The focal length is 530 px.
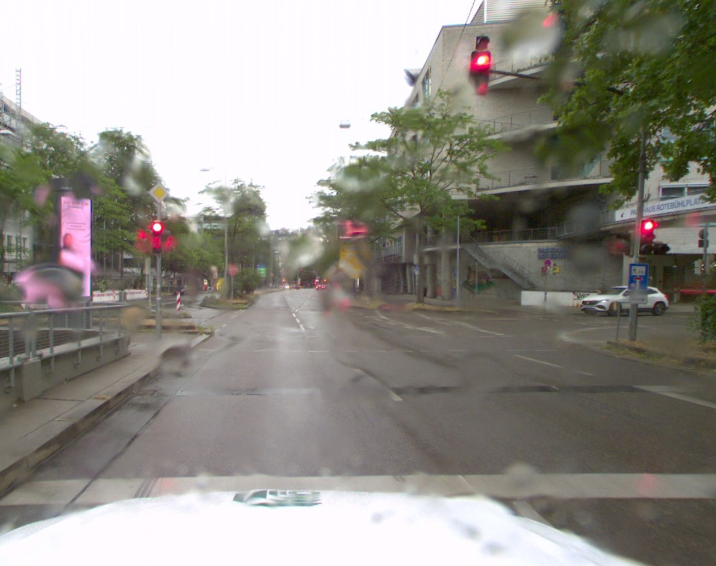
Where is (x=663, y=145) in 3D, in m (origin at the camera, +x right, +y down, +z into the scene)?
(8.17, -3.72, 16.33)

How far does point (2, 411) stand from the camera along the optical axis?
218 inches

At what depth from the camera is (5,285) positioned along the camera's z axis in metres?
31.8

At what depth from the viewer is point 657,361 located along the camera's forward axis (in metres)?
12.0

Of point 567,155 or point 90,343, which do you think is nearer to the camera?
point 90,343

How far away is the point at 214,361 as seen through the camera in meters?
10.9

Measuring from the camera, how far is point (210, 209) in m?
46.7

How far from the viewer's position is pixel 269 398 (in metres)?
7.47

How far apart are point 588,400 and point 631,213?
92.8 feet

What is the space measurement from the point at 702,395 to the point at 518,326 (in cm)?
1419

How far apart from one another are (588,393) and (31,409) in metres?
7.53

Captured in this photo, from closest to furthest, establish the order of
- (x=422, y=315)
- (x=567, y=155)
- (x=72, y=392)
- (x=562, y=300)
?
(x=72, y=392) < (x=567, y=155) < (x=422, y=315) < (x=562, y=300)

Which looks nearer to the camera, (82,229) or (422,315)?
(82,229)

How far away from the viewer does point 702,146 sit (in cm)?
1810

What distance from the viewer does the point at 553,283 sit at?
1670 inches

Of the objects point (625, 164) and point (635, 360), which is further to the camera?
point (625, 164)

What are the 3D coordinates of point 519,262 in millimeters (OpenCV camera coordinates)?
(11942, -1572, 43939)

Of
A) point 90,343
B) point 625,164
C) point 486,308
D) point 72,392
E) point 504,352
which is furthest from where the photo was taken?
point 486,308

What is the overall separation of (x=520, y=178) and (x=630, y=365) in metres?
35.8

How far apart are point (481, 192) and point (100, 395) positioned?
41204 millimetres

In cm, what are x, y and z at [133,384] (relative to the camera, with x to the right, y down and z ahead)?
(-348, 154, 767)

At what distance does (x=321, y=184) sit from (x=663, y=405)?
135 ft

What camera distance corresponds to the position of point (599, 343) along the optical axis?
1509cm
